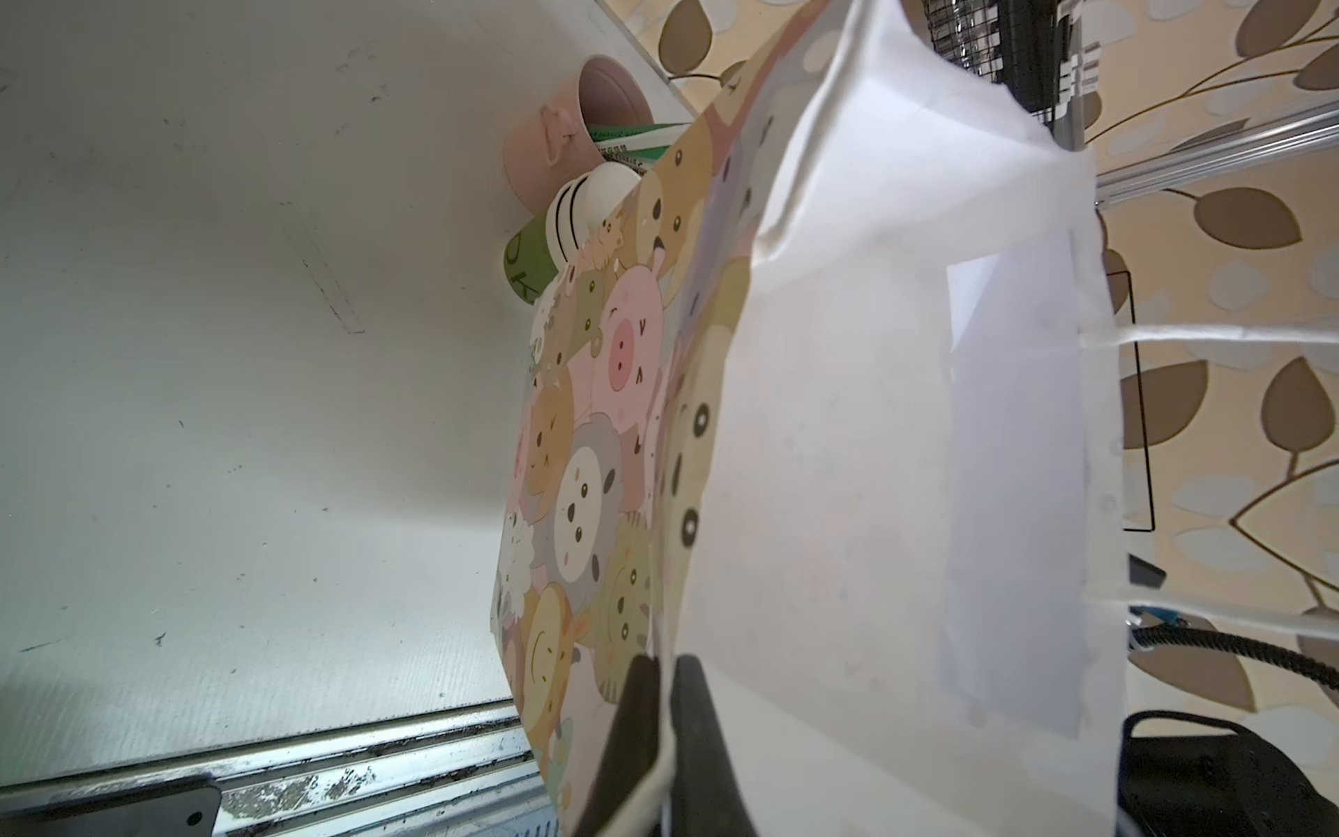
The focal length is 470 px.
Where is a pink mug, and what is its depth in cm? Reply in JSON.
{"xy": [551, 152], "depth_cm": 40.1}
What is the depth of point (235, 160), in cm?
30.2
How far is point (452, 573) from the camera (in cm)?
38.8
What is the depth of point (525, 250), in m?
0.390
